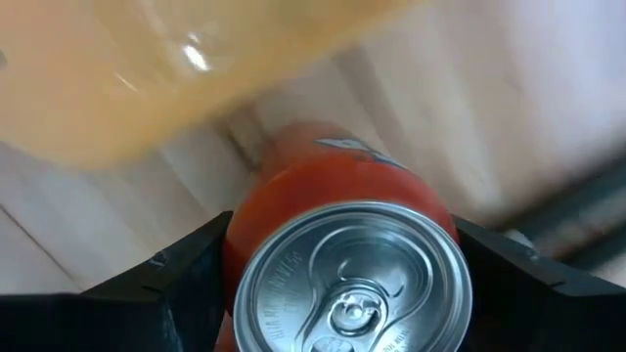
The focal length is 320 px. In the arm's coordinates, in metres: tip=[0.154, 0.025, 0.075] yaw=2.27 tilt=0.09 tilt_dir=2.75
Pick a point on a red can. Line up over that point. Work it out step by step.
Red can: pixel (337, 209)
Going straight down, the gripper lands at: (342, 230)
Offset right in the image ~ -0.008 m
Offset up in the image ~ 0.023 m
Image right, in the arm's axes = (cos(yaw), sin(yaw)) = (cos(2.27), sin(2.27)) = (-0.644, 0.765)
Image up, in the arm's axes = (-sin(yaw), cos(yaw)) = (-0.765, -0.644)
Move = offset right * image right + offset up * image up = -0.008 * (-0.644, 0.765) + 0.023 * (-0.765, -0.644) = (-0.012, -0.021) m
Target = tip + move = (0.154, 0.025) + (-0.012, -0.021) = (0.142, 0.004) m
Distance to move = sqrt((-0.012)**2 + (-0.021)**2) = 0.024 m
Lined up before the move (within 0.02 m)? 0.024 >= 0.02, so no
